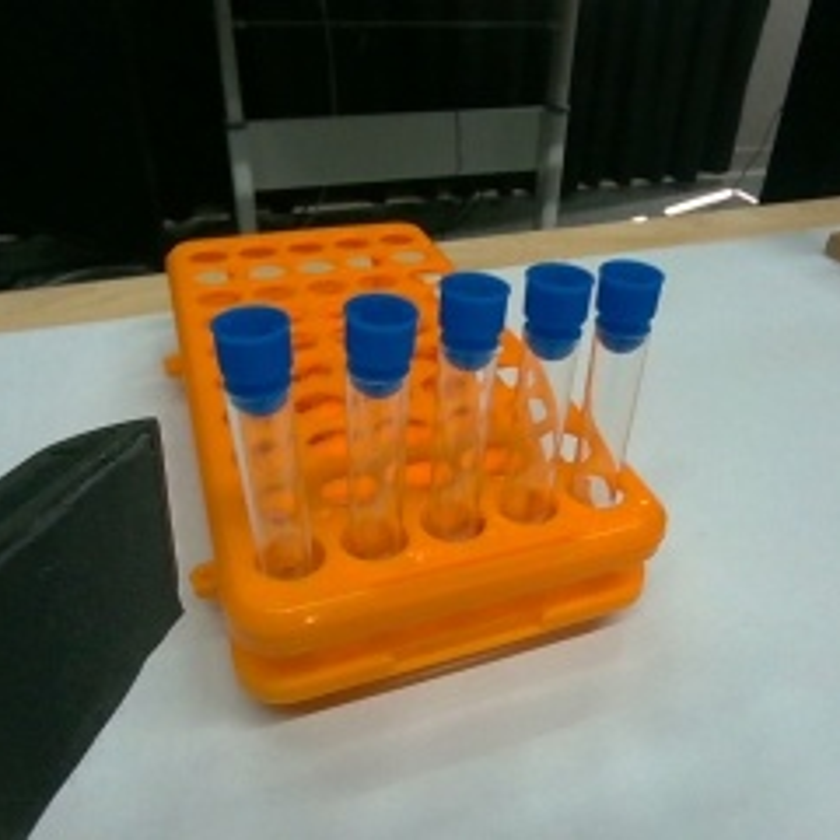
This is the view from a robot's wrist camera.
With left and right reversed by mistake, which of the test tube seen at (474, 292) or the blue cap seen at (253, 327) would be picked as 'the one on the left'? Answer: The test tube.
Sweeping your eyes across the image from left to right, which do you reach first, the blue cap seen at (253, 327) or the test tube? Answer: The blue cap.
